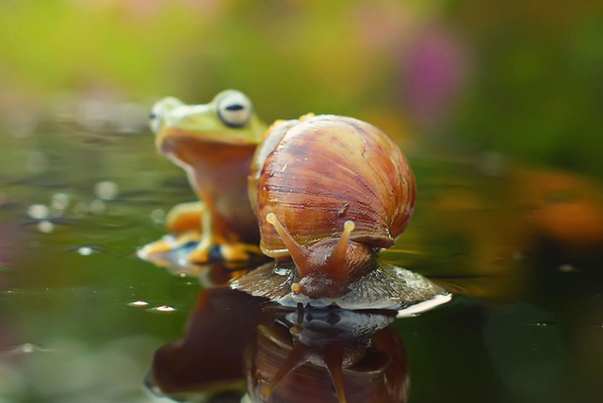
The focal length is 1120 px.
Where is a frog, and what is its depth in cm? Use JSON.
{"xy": [210, 176], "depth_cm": 30.2}
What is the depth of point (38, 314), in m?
0.243
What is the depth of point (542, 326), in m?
0.240
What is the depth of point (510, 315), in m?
0.246
